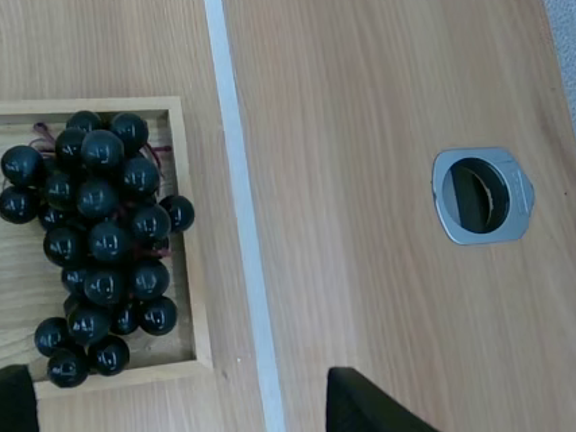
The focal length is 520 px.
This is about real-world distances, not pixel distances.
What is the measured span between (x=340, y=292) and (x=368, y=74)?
0.507 ft

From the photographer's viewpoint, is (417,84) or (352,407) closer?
(352,407)

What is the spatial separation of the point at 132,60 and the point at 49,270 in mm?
142

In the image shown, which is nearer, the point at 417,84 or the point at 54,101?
the point at 54,101

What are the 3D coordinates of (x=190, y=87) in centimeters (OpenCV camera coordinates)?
(-6.3, -8.2, 33.6)

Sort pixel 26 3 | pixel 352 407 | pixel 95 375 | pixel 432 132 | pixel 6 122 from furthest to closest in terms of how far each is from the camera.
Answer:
pixel 432 132 > pixel 26 3 > pixel 6 122 > pixel 95 375 > pixel 352 407

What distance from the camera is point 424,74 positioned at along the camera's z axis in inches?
15.44

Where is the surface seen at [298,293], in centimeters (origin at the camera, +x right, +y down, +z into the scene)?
(0.6, 4.9, 33.0)

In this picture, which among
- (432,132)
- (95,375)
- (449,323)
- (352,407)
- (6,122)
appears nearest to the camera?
(352,407)

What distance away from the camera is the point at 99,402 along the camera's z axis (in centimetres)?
28.0

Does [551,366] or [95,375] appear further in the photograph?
[551,366]

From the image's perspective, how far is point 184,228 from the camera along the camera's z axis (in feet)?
0.912

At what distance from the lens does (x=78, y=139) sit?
0.257 m

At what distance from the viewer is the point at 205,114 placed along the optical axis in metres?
0.335

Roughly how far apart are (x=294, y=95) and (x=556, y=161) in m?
0.209

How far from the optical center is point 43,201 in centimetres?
26.6

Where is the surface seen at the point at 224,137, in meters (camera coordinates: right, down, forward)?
(-0.041, -0.050, 0.336)

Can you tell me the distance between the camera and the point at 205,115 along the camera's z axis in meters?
0.335

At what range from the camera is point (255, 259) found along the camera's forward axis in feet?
1.069

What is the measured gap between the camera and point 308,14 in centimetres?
37.3

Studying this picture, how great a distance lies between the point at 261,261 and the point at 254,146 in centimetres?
7.5

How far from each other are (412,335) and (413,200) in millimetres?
92

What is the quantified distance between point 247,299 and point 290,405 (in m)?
0.070
